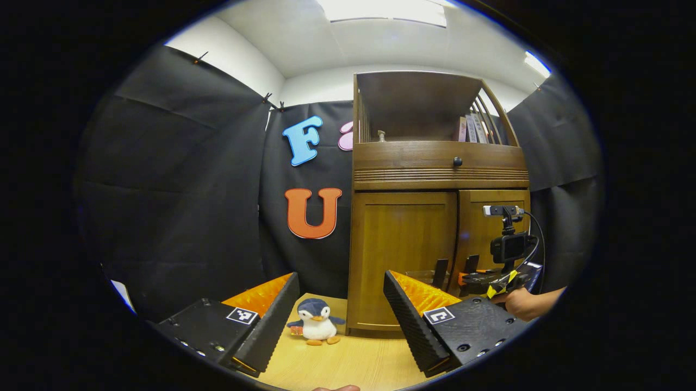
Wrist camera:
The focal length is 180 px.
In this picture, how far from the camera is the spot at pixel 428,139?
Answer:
0.815 m
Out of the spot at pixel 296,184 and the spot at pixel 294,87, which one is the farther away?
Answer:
the spot at pixel 294,87
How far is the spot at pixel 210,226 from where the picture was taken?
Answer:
0.545 m
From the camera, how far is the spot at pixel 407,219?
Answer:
0.407 m
